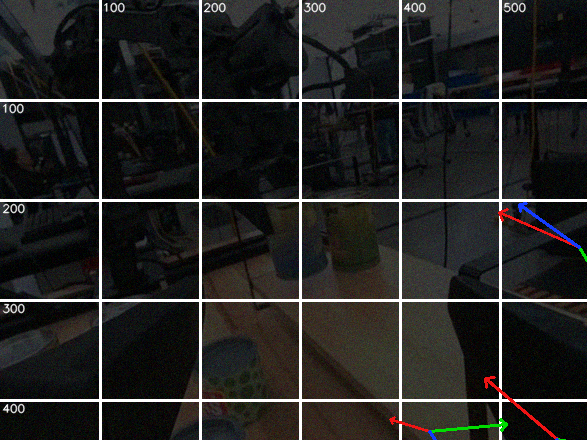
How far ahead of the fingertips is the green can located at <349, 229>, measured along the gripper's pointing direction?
37.7 centimetres in the pointing direction.
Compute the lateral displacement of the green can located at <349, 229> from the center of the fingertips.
Roughly 5.8 centimetres right.
